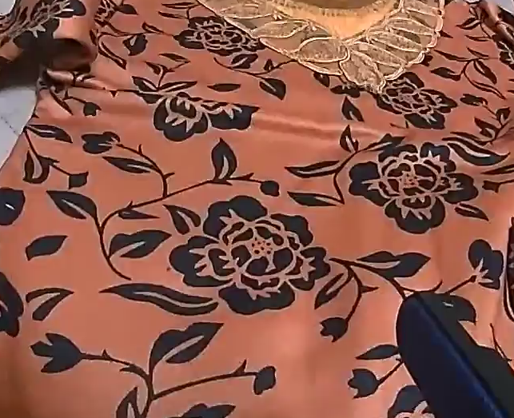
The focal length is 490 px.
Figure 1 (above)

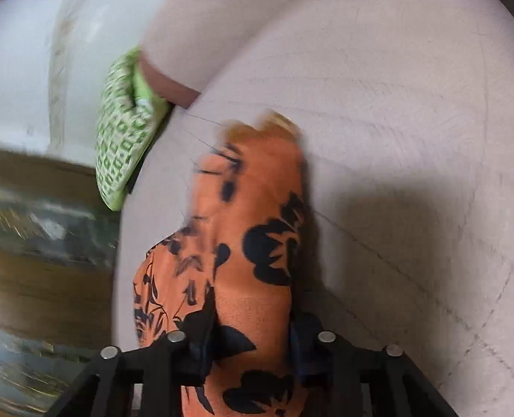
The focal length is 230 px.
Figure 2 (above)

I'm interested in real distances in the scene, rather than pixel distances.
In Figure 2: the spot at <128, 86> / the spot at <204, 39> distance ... 288 millimeters.
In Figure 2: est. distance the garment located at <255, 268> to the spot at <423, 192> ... 106 millimeters.
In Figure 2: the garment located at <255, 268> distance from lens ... 101 millimeters.
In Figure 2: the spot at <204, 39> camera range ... 327 millimeters.
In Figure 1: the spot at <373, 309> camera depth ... 230 millimeters.
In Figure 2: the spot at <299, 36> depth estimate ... 255 millimeters.
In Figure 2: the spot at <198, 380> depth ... 60 millimeters.
